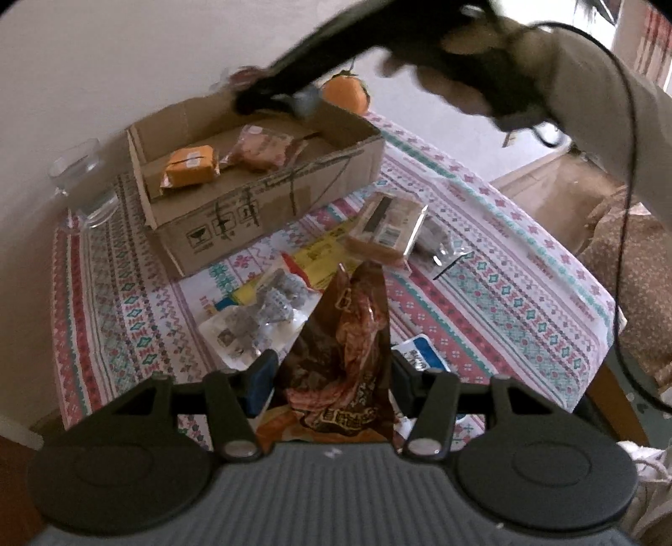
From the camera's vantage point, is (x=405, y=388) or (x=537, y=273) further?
(x=537, y=273)

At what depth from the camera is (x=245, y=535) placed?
3.5 cm

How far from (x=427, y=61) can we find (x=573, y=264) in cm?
30.6

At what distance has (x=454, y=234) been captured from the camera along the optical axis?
1.058ft

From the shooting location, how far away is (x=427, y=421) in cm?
6.9

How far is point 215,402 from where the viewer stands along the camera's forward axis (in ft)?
0.262

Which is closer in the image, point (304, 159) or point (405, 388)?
point (405, 388)

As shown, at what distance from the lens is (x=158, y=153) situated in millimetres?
385

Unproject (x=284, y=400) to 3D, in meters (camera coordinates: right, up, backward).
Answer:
(-0.022, -0.055, -0.139)

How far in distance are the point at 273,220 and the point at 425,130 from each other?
0.635 metres

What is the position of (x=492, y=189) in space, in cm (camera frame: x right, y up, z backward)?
(22.4, 12.9, -38.0)

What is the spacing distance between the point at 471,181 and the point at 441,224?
0.387 ft

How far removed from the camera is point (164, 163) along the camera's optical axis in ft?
1.240

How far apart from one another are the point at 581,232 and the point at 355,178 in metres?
1.642

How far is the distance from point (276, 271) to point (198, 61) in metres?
0.348

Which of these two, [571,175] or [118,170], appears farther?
[571,175]

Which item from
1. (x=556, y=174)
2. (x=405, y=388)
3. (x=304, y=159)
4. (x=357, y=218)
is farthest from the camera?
(x=556, y=174)

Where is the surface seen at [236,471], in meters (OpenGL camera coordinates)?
(-0.018, -0.036, -0.049)

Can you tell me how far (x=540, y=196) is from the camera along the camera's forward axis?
1.403 m

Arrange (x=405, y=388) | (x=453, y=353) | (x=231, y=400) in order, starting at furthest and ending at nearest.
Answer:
1. (x=453, y=353)
2. (x=405, y=388)
3. (x=231, y=400)

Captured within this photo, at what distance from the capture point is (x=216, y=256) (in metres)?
0.282

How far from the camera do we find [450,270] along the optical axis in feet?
0.955

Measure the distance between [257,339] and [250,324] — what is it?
0.039 ft
